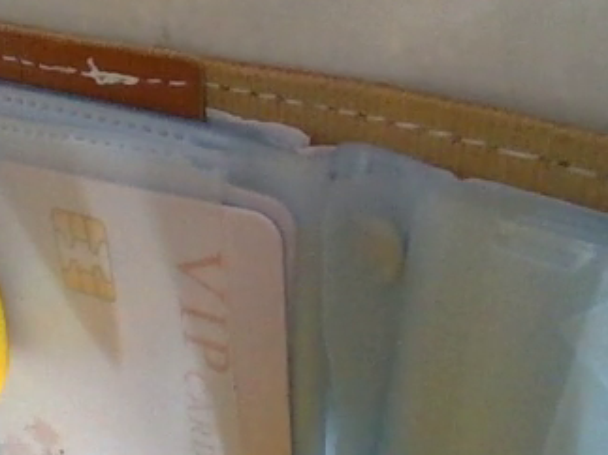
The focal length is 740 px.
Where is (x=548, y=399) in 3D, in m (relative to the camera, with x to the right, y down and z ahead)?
(0.022, 0.016, 0.072)

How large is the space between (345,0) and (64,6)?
34mm

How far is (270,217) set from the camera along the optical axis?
76 mm

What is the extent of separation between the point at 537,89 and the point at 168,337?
4.8 centimetres

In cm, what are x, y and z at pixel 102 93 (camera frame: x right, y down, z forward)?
(-2.3, -1.5, 8.1)

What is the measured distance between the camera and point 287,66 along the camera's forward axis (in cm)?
7.5

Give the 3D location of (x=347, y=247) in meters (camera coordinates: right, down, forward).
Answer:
(0.004, 0.002, 0.075)

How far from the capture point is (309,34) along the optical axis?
7.3 centimetres

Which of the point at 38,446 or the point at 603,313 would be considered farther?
the point at 38,446

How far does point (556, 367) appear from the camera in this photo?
0.232 ft

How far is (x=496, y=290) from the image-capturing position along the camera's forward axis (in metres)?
0.07

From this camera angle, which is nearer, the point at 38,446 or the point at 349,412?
the point at 349,412

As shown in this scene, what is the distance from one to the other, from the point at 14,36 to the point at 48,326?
3.8 centimetres

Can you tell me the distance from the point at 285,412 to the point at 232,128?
3.3 cm

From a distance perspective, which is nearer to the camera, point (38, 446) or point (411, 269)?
point (411, 269)

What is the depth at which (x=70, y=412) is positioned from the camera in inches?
3.96

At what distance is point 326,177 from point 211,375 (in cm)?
2.9

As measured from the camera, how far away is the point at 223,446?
0.09m

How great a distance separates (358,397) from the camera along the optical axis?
0.08 meters

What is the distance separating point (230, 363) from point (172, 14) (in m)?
0.04

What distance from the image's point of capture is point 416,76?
70 millimetres
